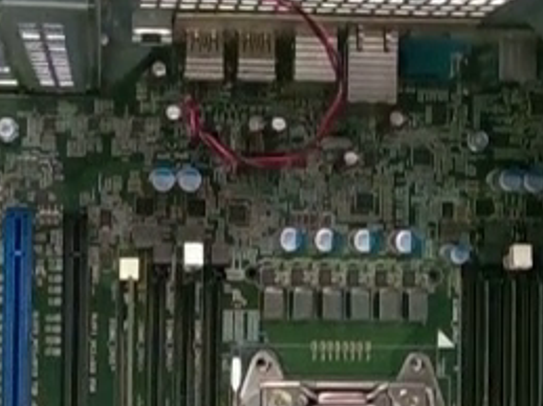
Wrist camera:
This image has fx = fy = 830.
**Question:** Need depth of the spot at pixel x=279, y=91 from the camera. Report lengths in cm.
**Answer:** 30.7 cm.

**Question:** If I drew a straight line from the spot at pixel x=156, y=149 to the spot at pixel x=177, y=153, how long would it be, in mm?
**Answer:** 8 mm.

